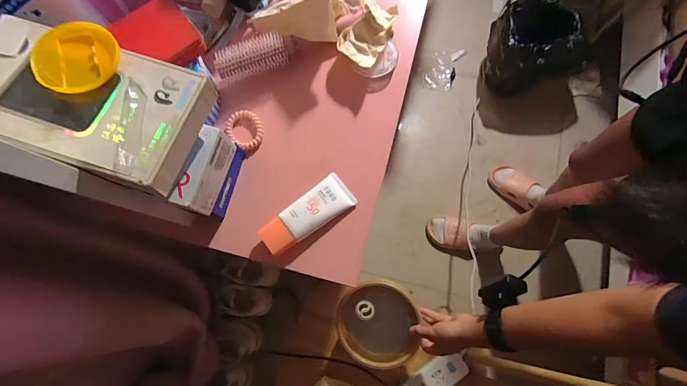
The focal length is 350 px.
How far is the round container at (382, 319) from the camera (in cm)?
65.0
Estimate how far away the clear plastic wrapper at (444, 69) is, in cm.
131.7
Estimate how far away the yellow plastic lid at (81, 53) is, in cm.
29.0
